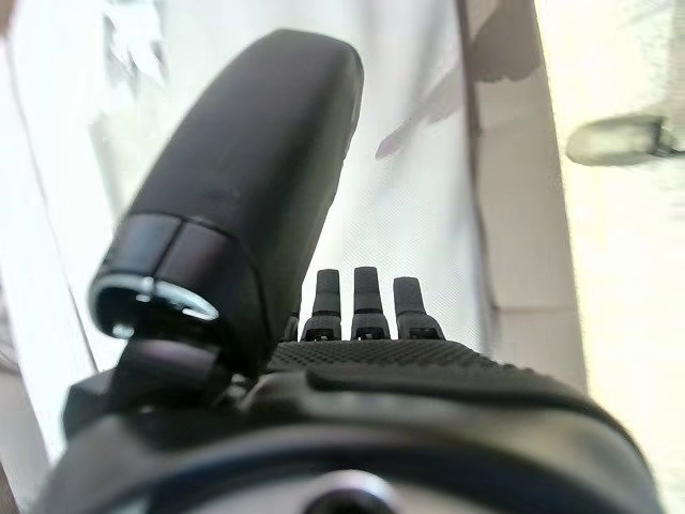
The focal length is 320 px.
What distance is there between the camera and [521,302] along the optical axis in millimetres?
400

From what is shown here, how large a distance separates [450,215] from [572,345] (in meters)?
0.235

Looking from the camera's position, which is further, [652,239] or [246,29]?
[652,239]

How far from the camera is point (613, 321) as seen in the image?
1.831 feet

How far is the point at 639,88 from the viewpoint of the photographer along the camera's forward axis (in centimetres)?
49.0

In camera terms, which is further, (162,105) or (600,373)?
(600,373)

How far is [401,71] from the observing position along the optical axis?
0.316 meters

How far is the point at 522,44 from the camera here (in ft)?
1.206

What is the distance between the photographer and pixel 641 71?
19.10 inches

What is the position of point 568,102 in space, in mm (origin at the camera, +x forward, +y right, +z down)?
(549, 425, -258)

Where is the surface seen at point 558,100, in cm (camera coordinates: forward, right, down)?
(55.7, 41.3, -26.5)

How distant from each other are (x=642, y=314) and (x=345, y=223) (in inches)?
22.25

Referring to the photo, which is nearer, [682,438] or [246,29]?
[246,29]

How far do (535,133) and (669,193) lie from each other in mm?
311

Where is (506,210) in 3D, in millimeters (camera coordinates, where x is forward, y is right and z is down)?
(388, 226, -53)

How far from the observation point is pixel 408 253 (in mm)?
325

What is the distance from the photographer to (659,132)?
47.9 cm

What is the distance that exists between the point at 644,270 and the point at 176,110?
0.743 metres

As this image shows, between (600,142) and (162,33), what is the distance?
0.669 metres

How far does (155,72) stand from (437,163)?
361mm

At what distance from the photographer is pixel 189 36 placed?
375mm
